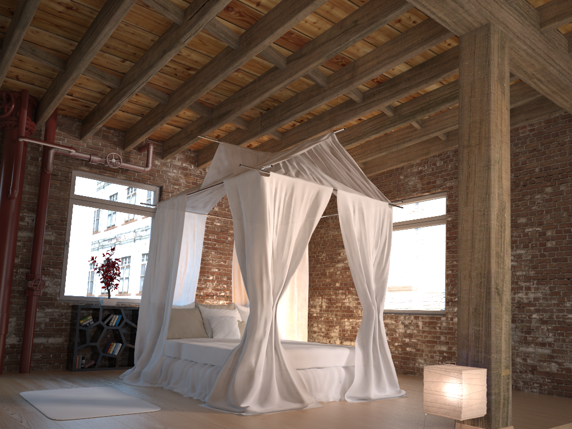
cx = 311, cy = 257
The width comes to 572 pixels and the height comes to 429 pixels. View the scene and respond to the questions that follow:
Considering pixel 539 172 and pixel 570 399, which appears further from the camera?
pixel 539 172

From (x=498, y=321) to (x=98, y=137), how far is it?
19.3ft

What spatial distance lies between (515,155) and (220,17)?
4005 mm

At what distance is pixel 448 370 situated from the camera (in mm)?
3344

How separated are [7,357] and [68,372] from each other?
0.75 metres

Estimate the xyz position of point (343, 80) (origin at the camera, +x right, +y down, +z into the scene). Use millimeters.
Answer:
(356, -1936, 5390)

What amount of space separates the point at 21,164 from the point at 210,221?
2.81 metres

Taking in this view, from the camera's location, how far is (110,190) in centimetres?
707

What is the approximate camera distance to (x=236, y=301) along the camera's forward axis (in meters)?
6.76

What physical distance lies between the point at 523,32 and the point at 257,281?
308cm

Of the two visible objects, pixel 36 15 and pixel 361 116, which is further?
pixel 361 116

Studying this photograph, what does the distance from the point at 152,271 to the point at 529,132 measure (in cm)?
495

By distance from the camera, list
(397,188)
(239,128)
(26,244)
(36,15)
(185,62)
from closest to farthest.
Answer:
(36,15) → (185,62) → (26,244) → (239,128) → (397,188)

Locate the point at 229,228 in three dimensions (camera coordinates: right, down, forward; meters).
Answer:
(-1.36, -0.47, 8.22)

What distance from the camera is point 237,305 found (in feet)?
22.0

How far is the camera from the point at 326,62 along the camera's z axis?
5332mm

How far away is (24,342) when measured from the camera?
597 centimetres

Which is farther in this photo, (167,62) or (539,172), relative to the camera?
(539,172)

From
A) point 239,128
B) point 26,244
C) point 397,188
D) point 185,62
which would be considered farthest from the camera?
point 397,188

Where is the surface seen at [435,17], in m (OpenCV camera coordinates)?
(0.95, -1.83, 3.77)

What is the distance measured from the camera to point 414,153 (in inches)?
297

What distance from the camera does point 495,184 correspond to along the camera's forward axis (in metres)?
3.69

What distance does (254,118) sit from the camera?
6.70 m
